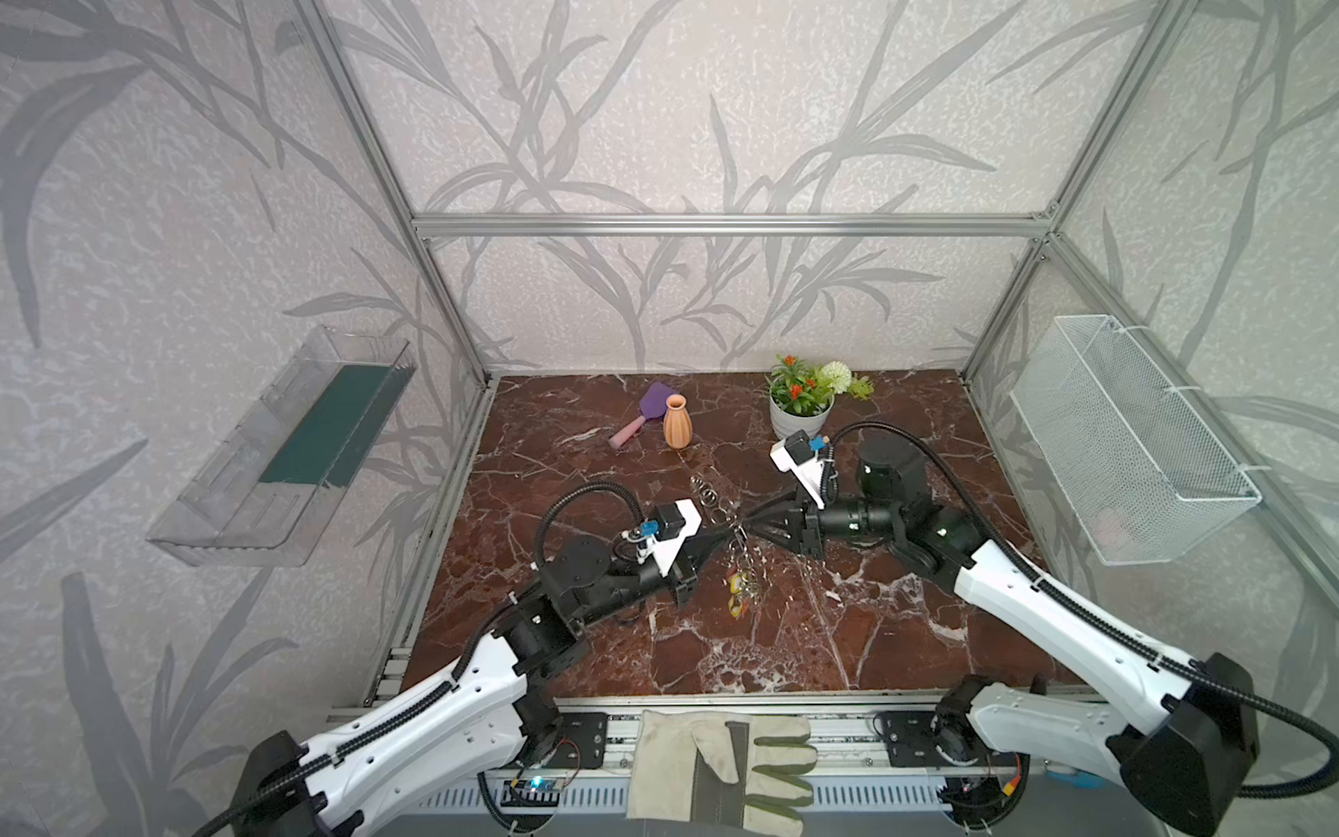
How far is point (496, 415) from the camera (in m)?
1.16
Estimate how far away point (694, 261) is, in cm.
104.8
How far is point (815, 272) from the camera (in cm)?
107.0
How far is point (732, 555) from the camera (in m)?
0.66
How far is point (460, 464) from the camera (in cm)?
111.1
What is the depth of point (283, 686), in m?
0.69
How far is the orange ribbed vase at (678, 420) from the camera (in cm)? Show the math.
Edges: (678, 390), (678, 449)
Real size ≈ 12.6 cm
Size in the image = 449 − 390 = 59 px
Focal length ≈ 510 px
Distance from the camera = focal length × real size ÷ size in the image = 510 × 12.6 ÷ 59 = 108.9 cm
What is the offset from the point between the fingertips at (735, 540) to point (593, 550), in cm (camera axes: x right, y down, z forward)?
-15.3, -1.6, -11.4
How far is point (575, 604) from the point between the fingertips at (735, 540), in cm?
21.0
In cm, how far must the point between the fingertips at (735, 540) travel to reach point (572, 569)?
21.4
